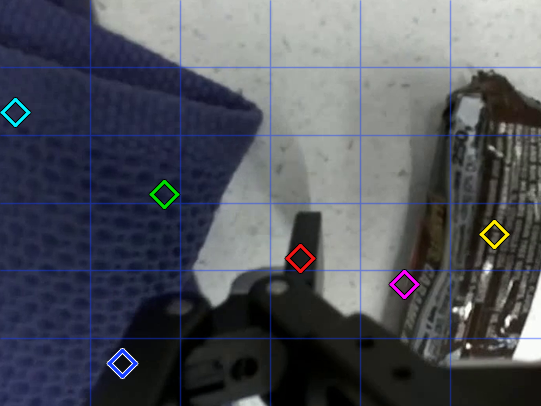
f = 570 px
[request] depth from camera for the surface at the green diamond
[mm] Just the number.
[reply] 147
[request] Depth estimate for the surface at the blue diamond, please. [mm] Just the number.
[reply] 99
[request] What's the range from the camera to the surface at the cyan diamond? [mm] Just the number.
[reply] 139
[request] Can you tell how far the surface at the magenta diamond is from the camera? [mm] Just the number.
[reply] 174
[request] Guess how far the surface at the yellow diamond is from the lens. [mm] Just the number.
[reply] 137
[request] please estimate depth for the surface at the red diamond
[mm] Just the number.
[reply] 133
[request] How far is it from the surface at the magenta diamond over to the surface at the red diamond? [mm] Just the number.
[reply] 55
